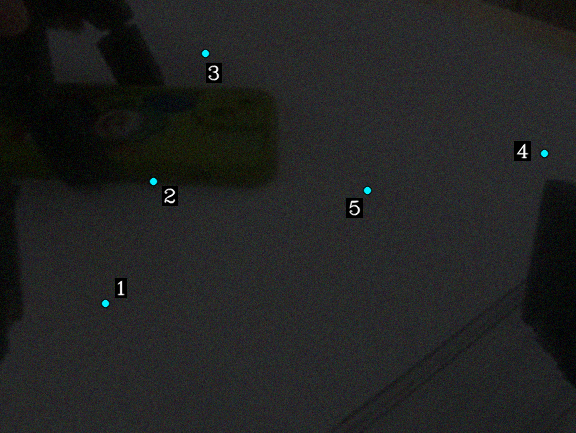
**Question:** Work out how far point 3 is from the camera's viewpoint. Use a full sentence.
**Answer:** Point 3 sits 42.0cm from the camera.

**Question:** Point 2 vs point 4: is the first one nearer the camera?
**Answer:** Yes

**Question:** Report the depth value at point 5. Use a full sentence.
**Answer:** Point 5 is at a depth of 31.3cm.

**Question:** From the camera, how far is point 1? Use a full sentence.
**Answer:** Seen from the camera, point 1 lies at a depth of 24.2cm.

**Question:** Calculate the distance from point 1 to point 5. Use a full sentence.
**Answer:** Point 5 lies at a distance from point 1 of about 13.3cm.

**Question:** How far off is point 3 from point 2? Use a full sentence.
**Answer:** Taking depth into account, point 2 and point 3 are 14.7cm apart.

